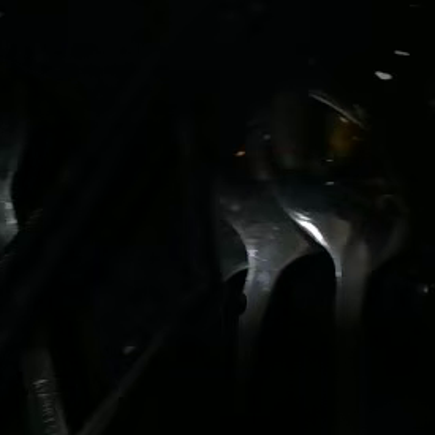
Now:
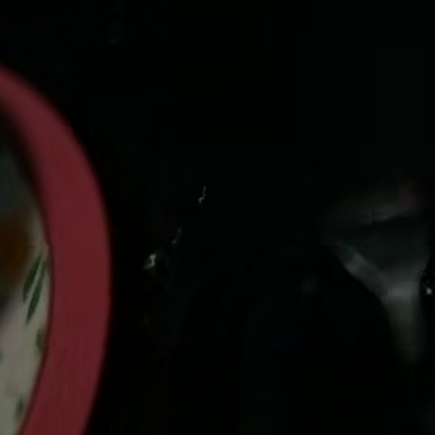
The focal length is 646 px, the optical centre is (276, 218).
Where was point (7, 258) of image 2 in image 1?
out of view
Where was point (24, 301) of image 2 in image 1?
out of view
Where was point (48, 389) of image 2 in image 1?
out of view
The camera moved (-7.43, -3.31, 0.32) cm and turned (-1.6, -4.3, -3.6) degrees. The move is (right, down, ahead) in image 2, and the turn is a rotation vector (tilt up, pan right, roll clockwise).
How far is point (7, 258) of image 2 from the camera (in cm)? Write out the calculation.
Same point in image 1: out of view, so can't triangulate
Depth by eye ~ 16.7 cm
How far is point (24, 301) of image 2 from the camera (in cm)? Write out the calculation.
Same point in image 1: out of view, so can't triangulate
Depth by eye ~ 15.9 cm
